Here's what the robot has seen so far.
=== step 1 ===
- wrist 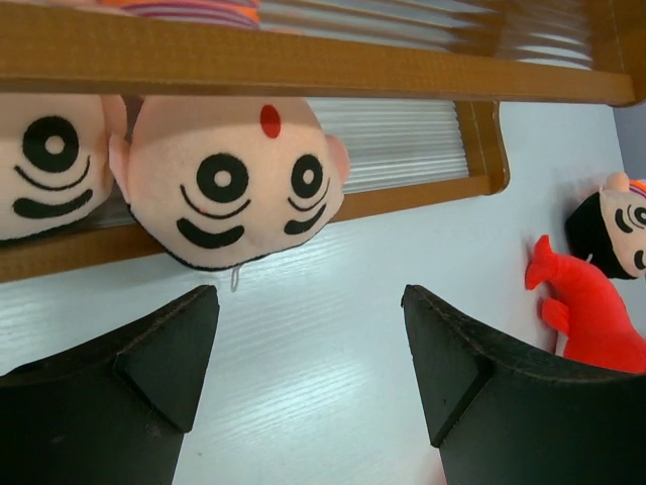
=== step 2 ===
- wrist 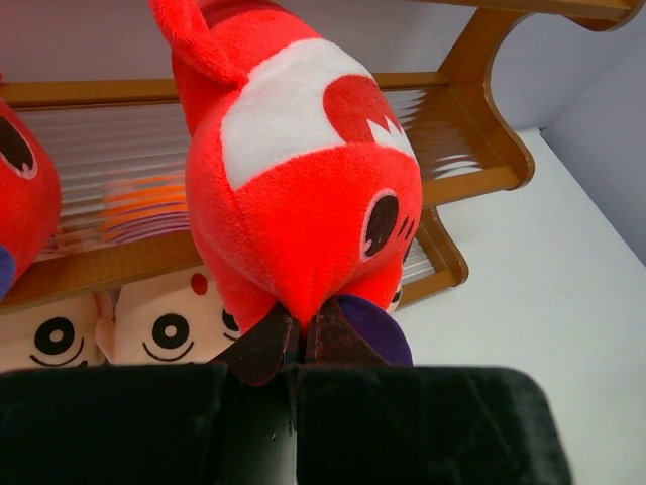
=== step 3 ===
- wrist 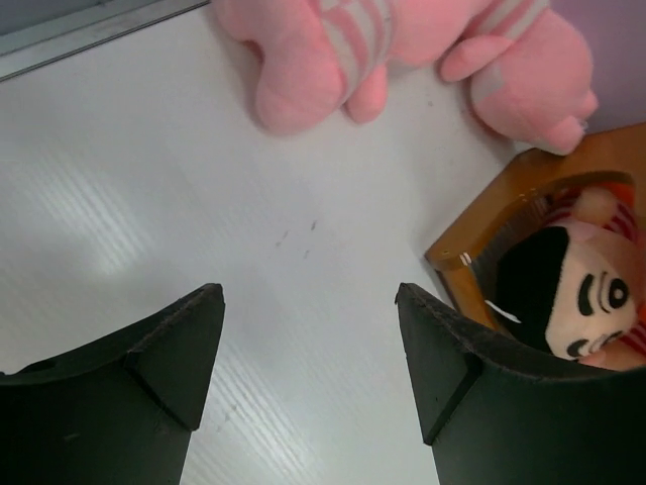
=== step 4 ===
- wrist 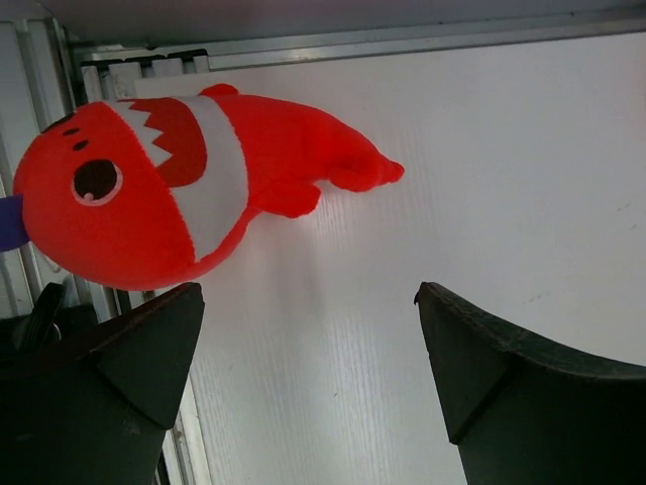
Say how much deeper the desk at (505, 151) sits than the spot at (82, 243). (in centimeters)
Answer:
It's 13 centimetres farther away.
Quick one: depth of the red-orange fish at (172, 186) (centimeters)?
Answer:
The depth is 19 centimetres.
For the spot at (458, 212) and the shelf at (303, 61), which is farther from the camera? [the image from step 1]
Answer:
The spot at (458, 212) is the more distant one.
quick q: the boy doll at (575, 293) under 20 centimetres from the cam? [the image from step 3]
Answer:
No
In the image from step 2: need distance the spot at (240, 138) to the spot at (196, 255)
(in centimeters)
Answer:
12 centimetres
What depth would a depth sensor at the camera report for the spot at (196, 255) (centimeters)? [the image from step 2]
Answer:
It's roughly 22 centimetres from the lens.
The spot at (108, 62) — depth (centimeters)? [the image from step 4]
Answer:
It's 28 centimetres away.
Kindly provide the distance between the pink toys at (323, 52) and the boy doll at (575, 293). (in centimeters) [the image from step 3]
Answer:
Estimated: 23 centimetres.
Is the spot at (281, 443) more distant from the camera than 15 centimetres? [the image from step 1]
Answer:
Yes
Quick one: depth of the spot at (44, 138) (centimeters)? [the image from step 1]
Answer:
Maybe 14 centimetres.
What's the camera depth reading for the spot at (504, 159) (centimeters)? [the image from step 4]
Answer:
It's roughly 32 centimetres from the lens.
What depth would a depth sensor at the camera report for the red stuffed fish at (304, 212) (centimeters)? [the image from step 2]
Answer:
Roughly 11 centimetres from the viewpoint.
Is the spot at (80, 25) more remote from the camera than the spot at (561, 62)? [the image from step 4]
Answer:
No
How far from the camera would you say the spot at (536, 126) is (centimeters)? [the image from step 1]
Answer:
The camera is 51 centimetres from the spot at (536, 126).
